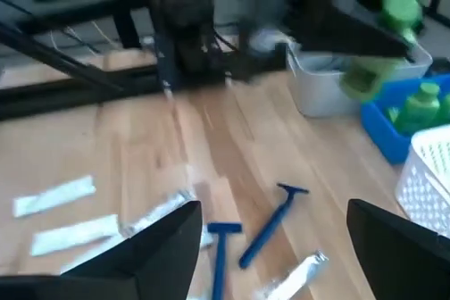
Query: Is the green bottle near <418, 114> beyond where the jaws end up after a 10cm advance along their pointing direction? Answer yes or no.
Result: yes
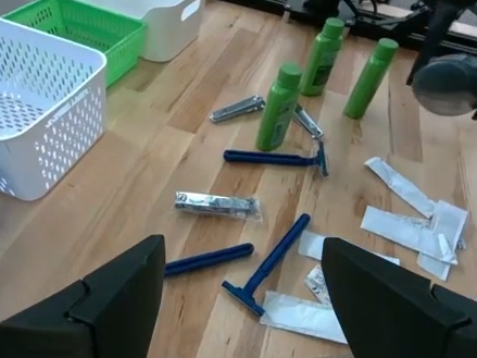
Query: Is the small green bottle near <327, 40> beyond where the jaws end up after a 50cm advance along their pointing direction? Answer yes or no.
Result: no
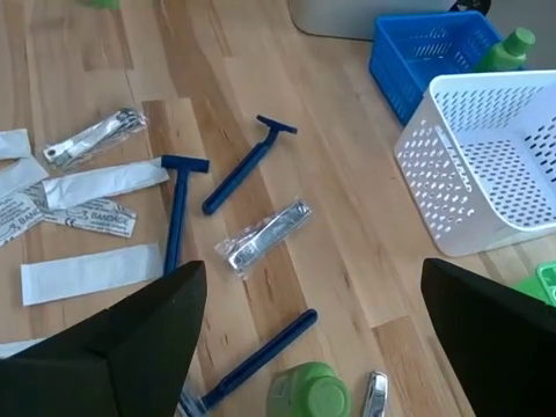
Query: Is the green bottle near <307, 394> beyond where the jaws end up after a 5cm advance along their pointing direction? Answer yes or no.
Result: no
